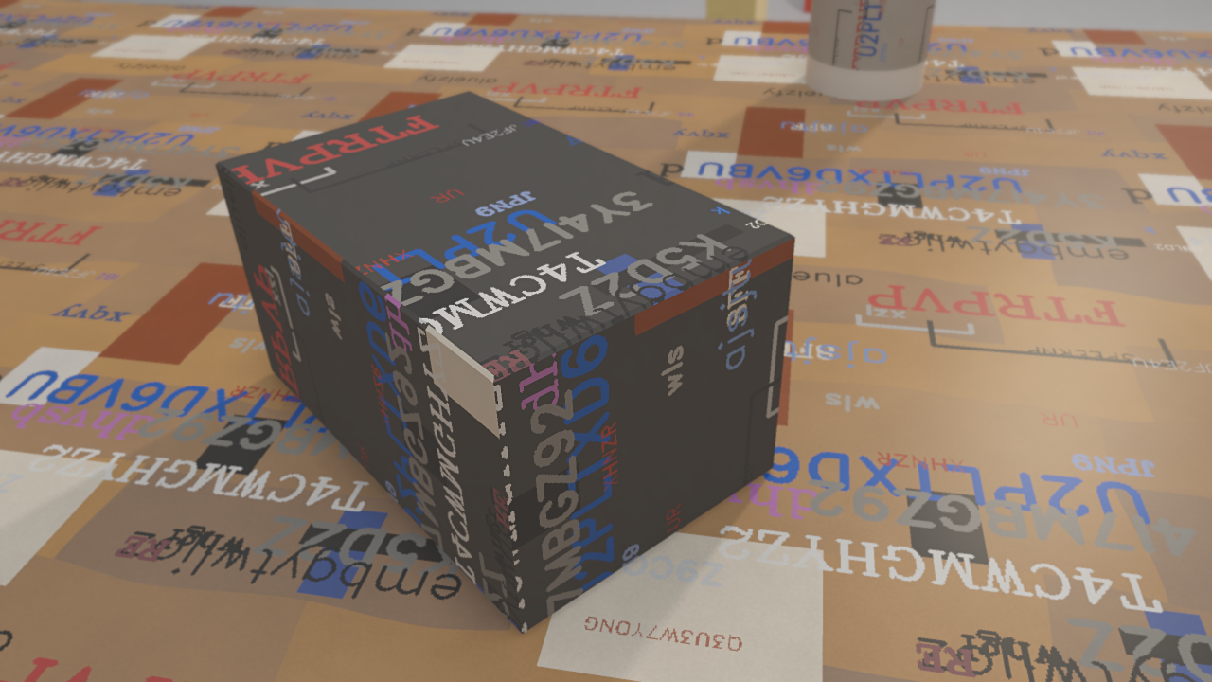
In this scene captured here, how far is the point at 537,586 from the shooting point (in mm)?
199

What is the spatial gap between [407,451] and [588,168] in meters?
0.084

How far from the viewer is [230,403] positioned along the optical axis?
275 mm

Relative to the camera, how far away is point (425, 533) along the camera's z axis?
0.753 feet

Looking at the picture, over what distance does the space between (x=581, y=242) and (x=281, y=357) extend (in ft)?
0.371

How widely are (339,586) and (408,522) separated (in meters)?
0.024

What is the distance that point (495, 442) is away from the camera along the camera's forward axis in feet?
0.573

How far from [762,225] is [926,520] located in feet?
0.274

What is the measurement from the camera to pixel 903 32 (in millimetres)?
449

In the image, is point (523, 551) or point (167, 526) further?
point (167, 526)

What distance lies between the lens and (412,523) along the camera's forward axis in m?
0.233

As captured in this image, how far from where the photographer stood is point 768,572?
0.217 m

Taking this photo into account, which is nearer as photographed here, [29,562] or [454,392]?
[454,392]

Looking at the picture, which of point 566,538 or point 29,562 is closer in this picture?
point 566,538

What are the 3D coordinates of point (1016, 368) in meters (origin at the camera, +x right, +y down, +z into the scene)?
(0.122, 0.008, 0.279)

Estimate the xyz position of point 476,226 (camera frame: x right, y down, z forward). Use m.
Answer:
(-0.029, -0.026, 0.214)

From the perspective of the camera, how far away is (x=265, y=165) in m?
0.246

